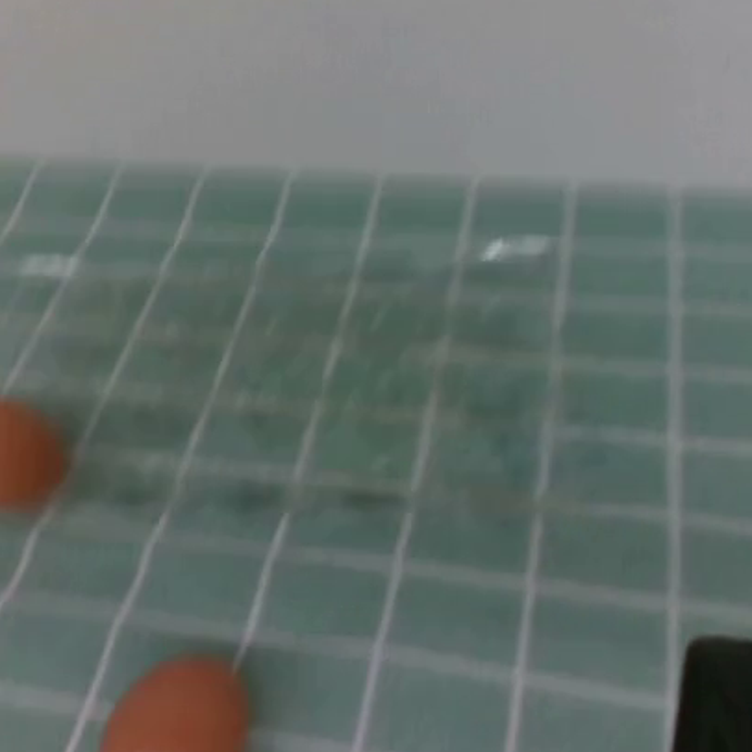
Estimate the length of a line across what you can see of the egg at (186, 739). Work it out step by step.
Physical span ≈ 4.4 cm
Edges: (102, 739), (245, 739)
Span in the image = 245 - 102 = 143 px
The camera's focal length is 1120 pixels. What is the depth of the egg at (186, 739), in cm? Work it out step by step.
Depth = focal length * physical span / span in the image = 1120 * 4.4 / 143 = 34.5 cm
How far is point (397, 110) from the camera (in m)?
0.532
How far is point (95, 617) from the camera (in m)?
0.413
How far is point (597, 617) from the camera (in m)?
0.388
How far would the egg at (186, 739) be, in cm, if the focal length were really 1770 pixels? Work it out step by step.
Depth = focal length * physical span / span in the image = 1770 * 4.4 / 143 = 54.5 cm
